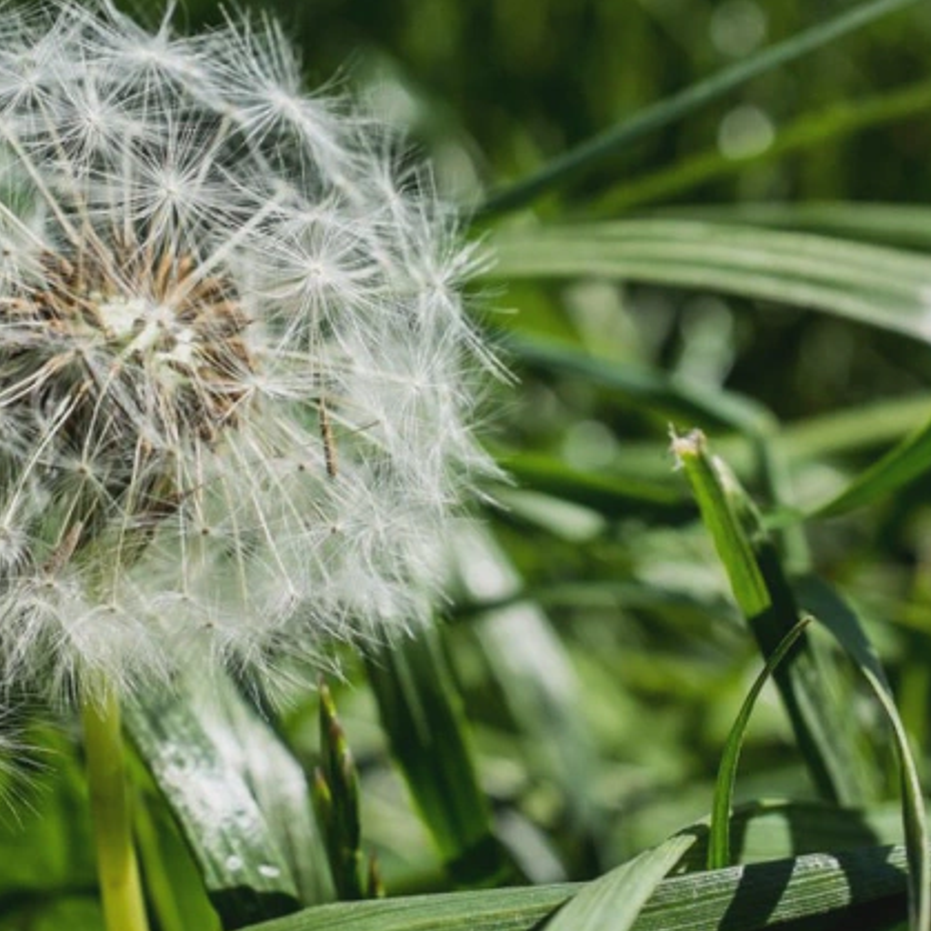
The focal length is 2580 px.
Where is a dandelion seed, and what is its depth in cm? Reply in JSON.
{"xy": [114, 367], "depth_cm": 15.4}
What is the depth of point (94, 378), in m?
0.154
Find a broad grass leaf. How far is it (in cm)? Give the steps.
Location: (436, 756)
Edge pixels: (398, 641), (481, 883)
Span in the image = √((481 − 398)² + (883 − 641)²) = 256 px
Actual span ≈ 1.8 cm
Depth = focal length × actual span ÷ span in the image = 2580 × 1.8 ÷ 256 = 18.1 cm
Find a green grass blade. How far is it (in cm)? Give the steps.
Location: (776, 623)
Edge pixels: (692, 432), (861, 805)
Span in the image = √((861 − 692)² + (805 − 432)²) = 409 px
Actual span ≈ 2.7 cm
Depth = focal length × actual span ÷ span in the image = 2580 × 2.7 ÷ 409 = 17.0 cm
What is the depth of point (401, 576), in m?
0.164
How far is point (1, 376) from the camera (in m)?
0.157
